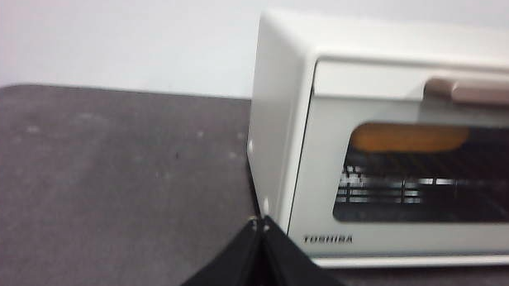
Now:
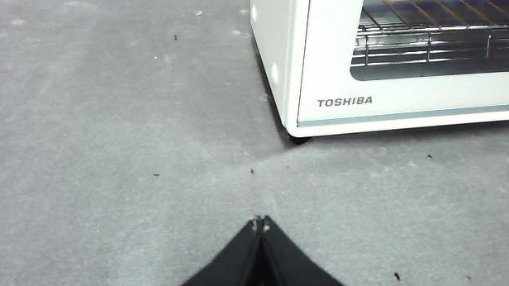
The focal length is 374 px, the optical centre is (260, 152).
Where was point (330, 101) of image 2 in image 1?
[314, 237]
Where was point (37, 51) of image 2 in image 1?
[47, 160]
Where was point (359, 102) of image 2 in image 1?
[340, 240]
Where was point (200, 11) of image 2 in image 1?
[201, 133]
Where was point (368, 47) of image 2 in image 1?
[349, 191]
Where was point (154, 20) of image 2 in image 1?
[159, 137]
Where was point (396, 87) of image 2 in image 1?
[373, 229]
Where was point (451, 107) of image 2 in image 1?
[423, 250]
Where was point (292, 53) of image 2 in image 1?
[284, 195]
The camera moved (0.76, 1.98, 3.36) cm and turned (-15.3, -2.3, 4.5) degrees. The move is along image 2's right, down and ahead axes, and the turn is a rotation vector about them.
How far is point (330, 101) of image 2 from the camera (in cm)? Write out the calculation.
In image 1: (314, 237)
Lens distortion: small
Without the rotation = (314, 237) rotated by (15.3, 2.3, -4.5) degrees = (331, 131)
Shift in y = 131 - 101 = 30 px
Pixels from centre = 131 - 152 = -21 px
Depth = (focal length · move down - pixels from centre · move ahead) / shift = (374 · 1.98 - (-21) · 3.36) / 30 = (740.52 - (-70.56)) / 30 = 811.08 / 30 = 27.0 cm
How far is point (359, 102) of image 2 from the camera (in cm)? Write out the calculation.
In image 1: (340, 240)
Lens distortion: small
Without the rotation = (340, 240) rotated by (15.3, 2.3, -4.5) degrees = (356, 132)
Shift in y = 132 - 102 = 30 px
Pixels from centre = 132 - 152 = -20 px
Depth = (focal length · move down - pixels from centre · move ahead) / shift = (374 · 1.98 - (-20) · 3.36) / 30 = (740.52 - (-67.2)) / 30 = 807.72 / 30 = 26.9 cm
